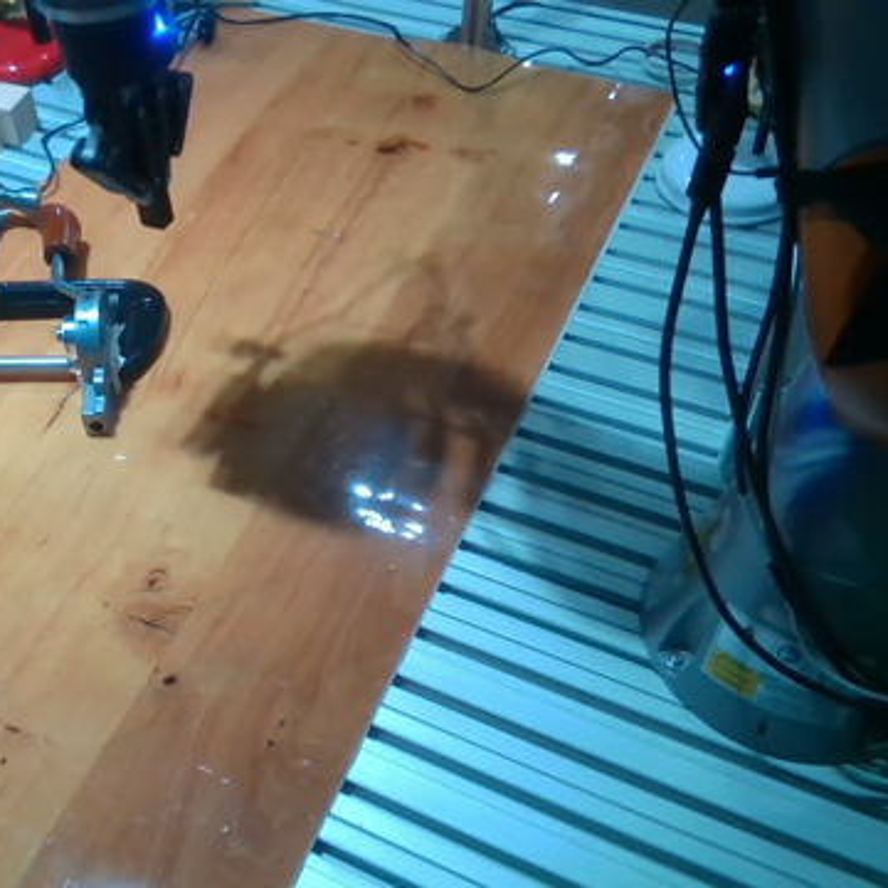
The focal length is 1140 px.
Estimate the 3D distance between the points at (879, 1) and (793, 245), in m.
0.11
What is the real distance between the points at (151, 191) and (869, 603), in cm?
53.9
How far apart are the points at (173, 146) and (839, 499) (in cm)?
50.1
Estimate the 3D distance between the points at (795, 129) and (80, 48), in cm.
42.9
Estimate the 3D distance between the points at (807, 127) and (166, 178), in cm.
45.8
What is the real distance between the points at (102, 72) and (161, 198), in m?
0.13
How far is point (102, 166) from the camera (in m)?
0.75
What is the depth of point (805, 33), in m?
0.49
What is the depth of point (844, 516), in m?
0.66
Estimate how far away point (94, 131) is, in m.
0.75
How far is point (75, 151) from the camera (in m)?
0.75
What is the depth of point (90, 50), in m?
0.71
